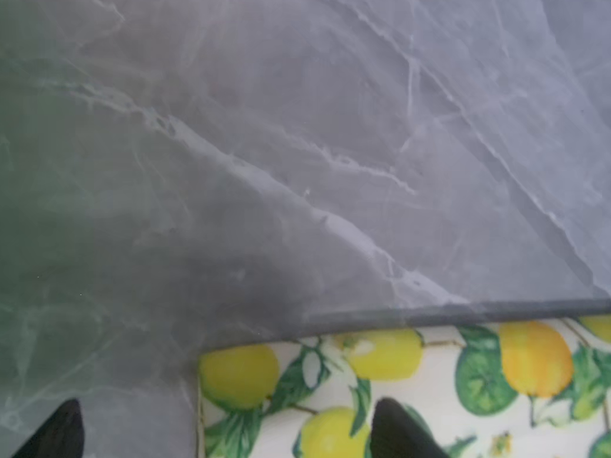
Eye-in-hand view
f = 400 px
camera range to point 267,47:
12.6 cm.
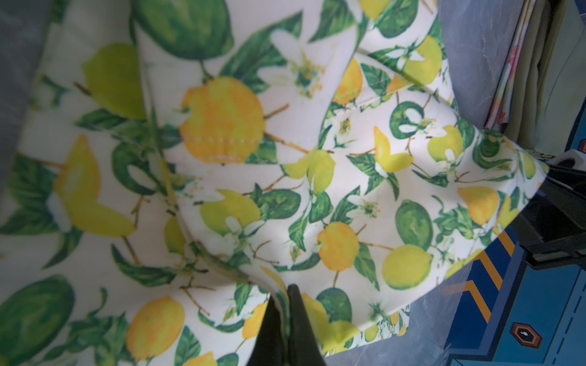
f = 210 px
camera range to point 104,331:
8.1 cm.
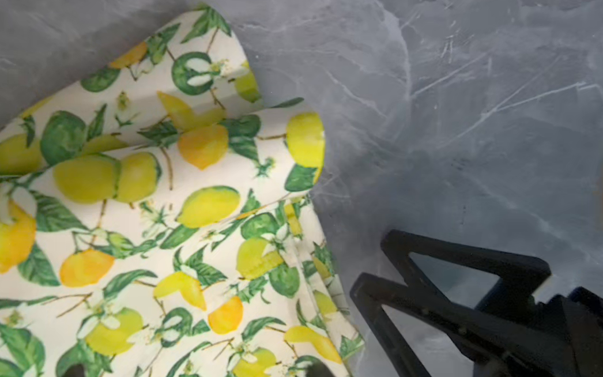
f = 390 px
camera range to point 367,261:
27.4 cm.
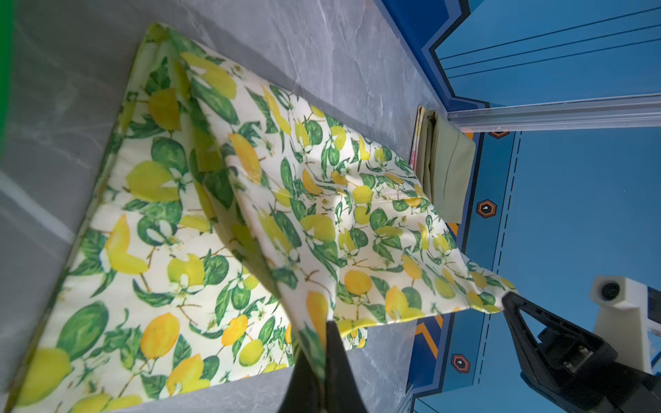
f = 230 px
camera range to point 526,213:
55.9 cm.
